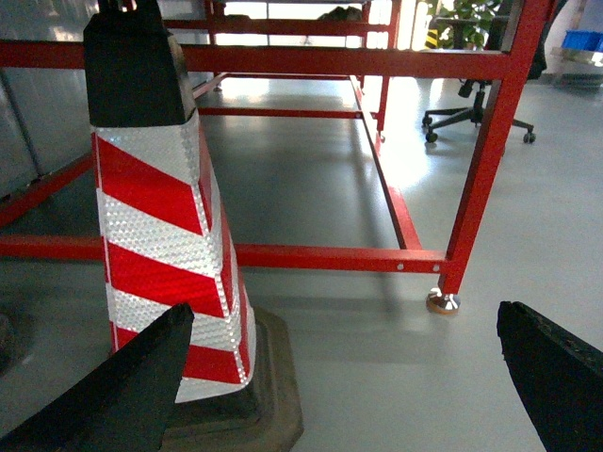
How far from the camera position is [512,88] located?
617mm

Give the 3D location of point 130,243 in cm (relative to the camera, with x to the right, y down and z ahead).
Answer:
(-22.2, 1.2, 47.4)

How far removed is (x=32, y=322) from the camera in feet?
2.808

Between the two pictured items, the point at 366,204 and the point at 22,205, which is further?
the point at 366,204

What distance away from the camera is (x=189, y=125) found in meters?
0.419

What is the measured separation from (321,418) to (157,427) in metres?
0.666

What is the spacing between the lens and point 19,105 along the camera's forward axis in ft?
4.064

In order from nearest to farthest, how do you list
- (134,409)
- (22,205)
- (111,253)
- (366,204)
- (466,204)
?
(134,409)
(111,253)
(466,204)
(22,205)
(366,204)

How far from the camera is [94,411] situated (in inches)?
2.46

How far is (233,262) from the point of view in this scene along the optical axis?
1.907ft

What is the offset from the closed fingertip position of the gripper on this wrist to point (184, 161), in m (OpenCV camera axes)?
(-0.143, -0.102, 0.310)

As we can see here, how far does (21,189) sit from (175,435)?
3.673 feet

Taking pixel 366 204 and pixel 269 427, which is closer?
pixel 269 427

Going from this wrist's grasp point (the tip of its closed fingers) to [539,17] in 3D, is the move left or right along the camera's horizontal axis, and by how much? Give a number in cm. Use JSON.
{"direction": "right", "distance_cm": 33.6}

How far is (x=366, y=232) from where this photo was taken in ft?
4.092

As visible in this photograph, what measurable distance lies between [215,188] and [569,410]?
0.486m

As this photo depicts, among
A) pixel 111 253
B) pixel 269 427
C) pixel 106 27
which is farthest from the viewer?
pixel 269 427

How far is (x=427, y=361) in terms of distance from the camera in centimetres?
79.0

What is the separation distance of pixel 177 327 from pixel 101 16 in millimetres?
397

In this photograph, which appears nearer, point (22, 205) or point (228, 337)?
point (228, 337)

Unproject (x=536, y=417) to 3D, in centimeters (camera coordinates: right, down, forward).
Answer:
(5.4, 4.3, 8.8)

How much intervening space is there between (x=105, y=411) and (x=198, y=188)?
0.384 metres

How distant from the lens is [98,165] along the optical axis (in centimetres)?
42.9

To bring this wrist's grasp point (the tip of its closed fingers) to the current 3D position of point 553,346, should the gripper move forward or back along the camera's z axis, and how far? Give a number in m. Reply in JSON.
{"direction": "back", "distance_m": 0.020}

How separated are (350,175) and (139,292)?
4.232ft

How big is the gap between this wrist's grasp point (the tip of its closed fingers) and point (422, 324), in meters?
0.849

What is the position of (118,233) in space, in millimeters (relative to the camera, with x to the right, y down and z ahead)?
(-234, -1, 467)
